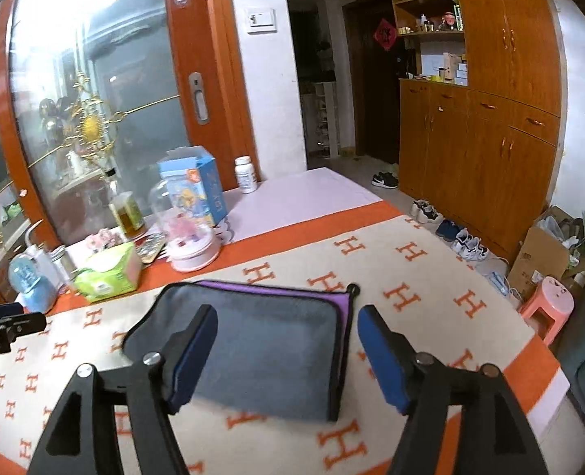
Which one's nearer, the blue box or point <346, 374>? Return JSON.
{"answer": "point <346, 374>"}
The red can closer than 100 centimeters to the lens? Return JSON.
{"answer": null}
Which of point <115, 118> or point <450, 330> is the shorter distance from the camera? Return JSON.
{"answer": "point <450, 330>"}
